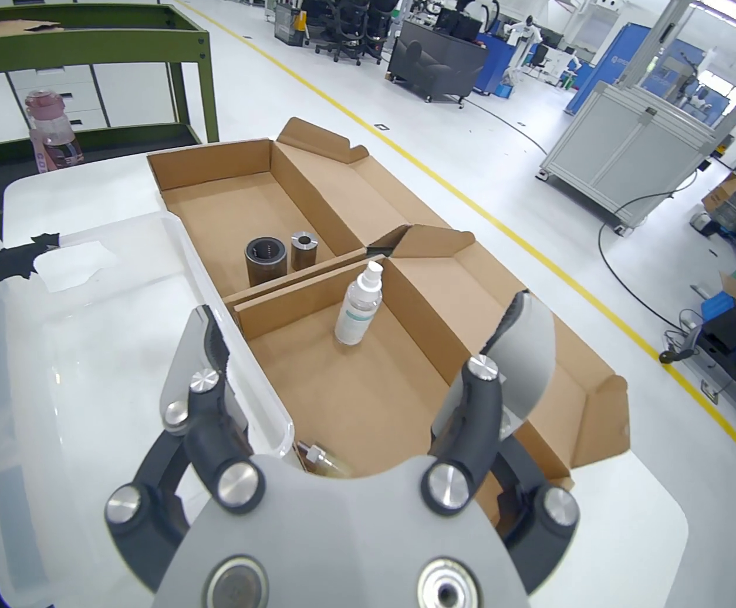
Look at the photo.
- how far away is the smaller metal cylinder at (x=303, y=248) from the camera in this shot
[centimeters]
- 39.2 centimeters.
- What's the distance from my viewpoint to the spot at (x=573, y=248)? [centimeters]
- 197.6 centimeters.
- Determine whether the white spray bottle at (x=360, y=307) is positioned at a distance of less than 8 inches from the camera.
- No.
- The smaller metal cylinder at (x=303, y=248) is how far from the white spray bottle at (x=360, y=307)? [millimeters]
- 143 millimeters.
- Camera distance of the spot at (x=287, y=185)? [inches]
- 20.2 inches.
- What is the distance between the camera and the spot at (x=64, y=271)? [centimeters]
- 27.9 centimeters.
